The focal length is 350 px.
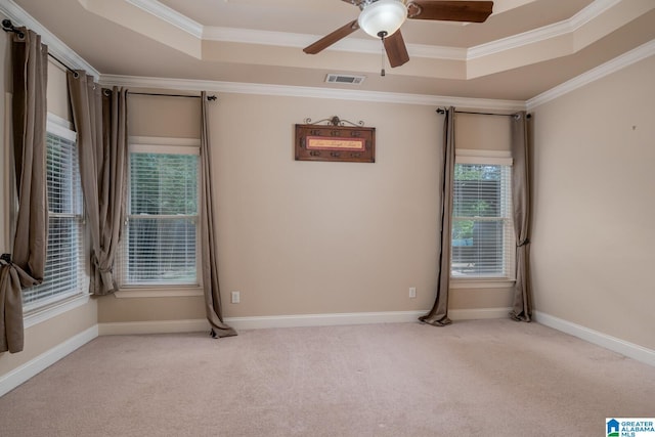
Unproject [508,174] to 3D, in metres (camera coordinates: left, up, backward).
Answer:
(-2.31, 0.56, -4.43)

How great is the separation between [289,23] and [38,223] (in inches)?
102

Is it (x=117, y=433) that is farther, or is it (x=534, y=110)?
(x=534, y=110)

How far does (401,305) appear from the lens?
4191 mm

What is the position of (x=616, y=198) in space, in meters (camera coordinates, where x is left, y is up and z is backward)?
(-2.72, 0.19, -3.27)

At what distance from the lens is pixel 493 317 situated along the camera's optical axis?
4348 millimetres

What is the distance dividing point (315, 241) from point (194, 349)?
1.67 m

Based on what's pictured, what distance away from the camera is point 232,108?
3.87 metres

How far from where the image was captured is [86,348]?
3.27 metres

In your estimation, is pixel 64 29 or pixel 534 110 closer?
pixel 64 29

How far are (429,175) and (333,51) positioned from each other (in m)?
1.82

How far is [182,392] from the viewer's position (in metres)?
2.48

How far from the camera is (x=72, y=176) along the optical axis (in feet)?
10.8

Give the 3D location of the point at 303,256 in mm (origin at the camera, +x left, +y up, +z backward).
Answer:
(278, -438, -4012)

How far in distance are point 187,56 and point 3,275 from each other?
88.7 inches

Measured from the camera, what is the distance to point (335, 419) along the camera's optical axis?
2.16 meters

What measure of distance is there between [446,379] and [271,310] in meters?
2.01

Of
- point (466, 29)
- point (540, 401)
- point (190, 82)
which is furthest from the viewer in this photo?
point (190, 82)

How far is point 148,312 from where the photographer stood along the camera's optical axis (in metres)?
3.75

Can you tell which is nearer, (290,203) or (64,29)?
(64,29)

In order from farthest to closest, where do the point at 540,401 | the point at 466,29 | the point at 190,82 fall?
the point at 190,82, the point at 466,29, the point at 540,401

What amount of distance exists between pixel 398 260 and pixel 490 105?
2252 millimetres

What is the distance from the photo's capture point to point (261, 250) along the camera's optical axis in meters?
3.93
